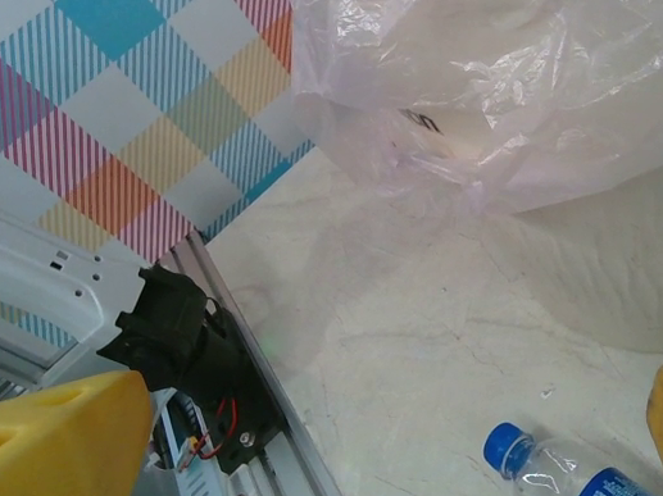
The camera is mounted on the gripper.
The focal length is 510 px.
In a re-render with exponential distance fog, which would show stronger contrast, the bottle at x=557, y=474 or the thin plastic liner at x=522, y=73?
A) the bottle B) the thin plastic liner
B
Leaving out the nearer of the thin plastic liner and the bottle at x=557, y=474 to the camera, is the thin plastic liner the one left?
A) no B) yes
A
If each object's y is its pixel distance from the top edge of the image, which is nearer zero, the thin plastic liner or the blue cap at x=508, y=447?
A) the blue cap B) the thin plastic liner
B
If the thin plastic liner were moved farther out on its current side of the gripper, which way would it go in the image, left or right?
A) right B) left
A
